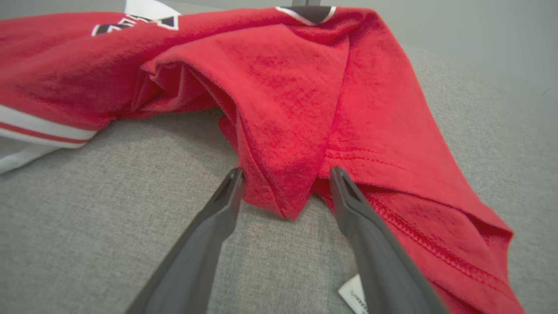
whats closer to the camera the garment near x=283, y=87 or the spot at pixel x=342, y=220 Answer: Going with the spot at pixel x=342, y=220.
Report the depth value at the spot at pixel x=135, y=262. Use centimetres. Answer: Maybe 11.0 centimetres.
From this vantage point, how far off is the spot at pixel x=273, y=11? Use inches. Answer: 4.9 inches, roughly.
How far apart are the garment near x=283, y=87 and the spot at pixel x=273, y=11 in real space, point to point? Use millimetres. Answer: 51 millimetres
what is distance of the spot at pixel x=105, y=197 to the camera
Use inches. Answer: Around 5.0 inches.
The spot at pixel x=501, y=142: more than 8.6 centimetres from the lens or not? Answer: Yep.
